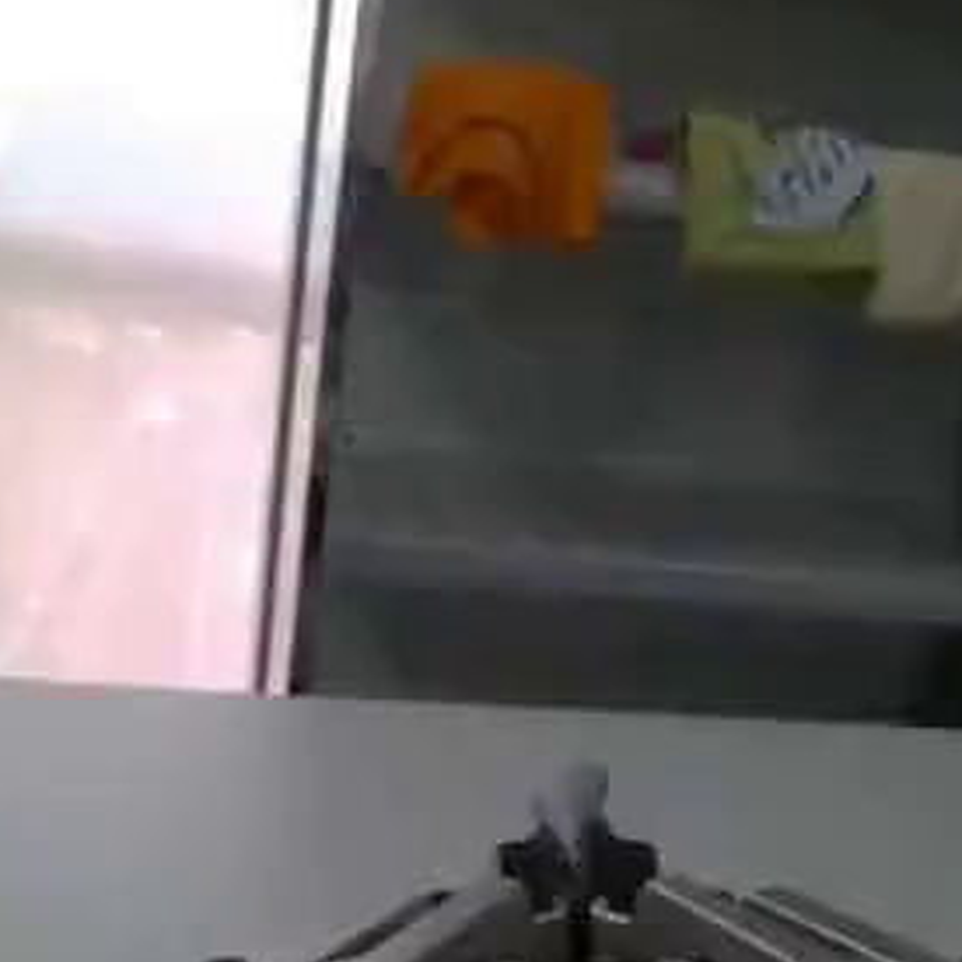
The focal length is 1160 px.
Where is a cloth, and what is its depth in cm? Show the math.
Location: (508, 124)
Edges: (400, 153), (610, 153)
Size in pixels = 610 - 400 = 210 px
True size ≈ 18.2 cm
Distance from the camera = focal length × true size / size in pixels = 1160 × 18.2 / 210 = 100.5 cm
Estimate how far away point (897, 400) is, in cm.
153.9
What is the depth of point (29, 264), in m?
1.484
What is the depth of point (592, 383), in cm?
143.9
